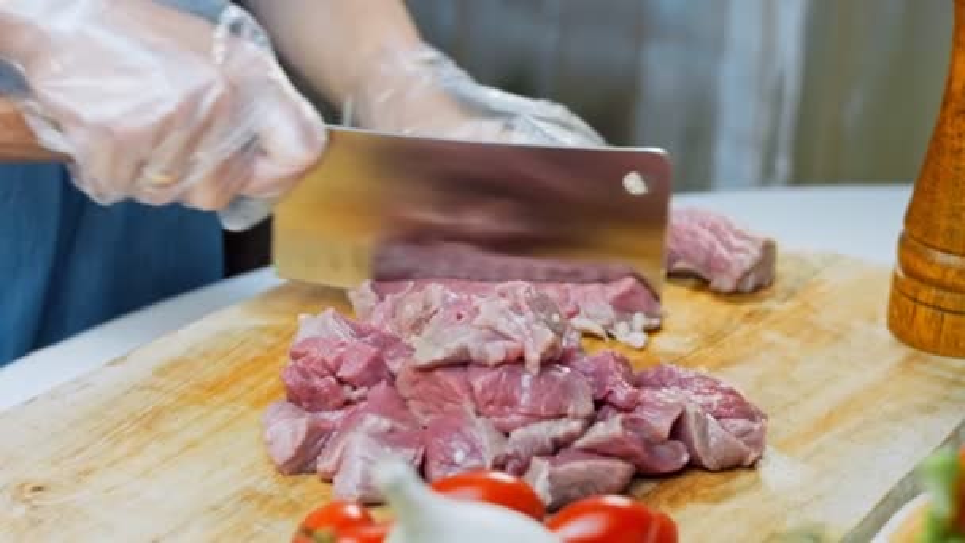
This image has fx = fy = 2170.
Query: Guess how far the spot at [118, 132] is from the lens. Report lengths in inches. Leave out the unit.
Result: 37.0
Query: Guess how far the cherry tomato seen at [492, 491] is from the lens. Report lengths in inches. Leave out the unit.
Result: 31.4
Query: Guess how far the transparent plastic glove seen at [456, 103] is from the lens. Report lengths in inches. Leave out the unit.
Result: 43.0
